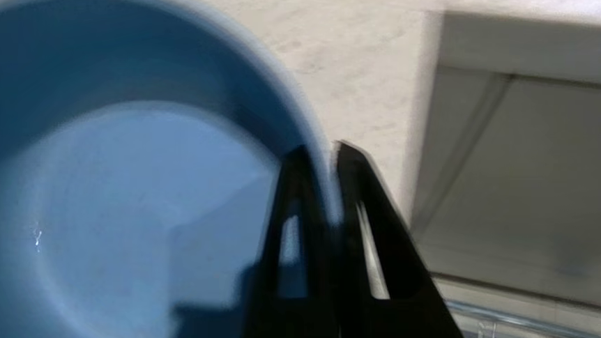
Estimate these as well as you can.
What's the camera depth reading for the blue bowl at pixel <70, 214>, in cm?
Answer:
17.1 cm
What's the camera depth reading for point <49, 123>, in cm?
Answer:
16.8 cm
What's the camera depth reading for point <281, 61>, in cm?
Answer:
20.8 cm
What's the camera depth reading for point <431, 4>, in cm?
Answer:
20.8 cm
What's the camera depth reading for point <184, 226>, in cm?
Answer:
16.7 cm
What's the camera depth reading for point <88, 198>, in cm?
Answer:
17.1 cm
